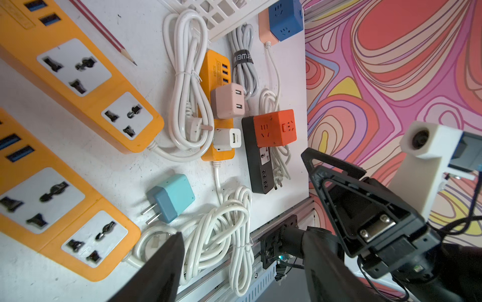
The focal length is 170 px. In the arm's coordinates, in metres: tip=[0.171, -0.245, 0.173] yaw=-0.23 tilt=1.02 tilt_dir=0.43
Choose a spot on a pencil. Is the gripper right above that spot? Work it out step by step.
Pencil: pixel (89, 15)
Where the gripper would land: (132, 203)
Offset right in the picture ≈ -0.049 m
Offset up in the picture ≈ 0.182 m
Picture right, in the arm's axes = (cos(yaw), sin(yaw)) = (cos(-0.23), sin(-0.23)) = (0.974, -0.228)
Picture up, in the arm's axes = (-sin(yaw), cos(yaw)) = (0.228, 0.974)
Move = offset right · picture right + offset up · picture up = -0.049 · (0.974, -0.228) + 0.182 · (0.228, 0.974) = (-0.006, 0.188) m
Goal = tip + move = (0.171, -0.245) + (-0.006, 0.188) = (0.165, -0.057) m
Distance to move = √((-0.006)² + 0.188²) = 0.188 m
Lined up (within 0.02 m)? 0.188 ≥ 0.02, so no
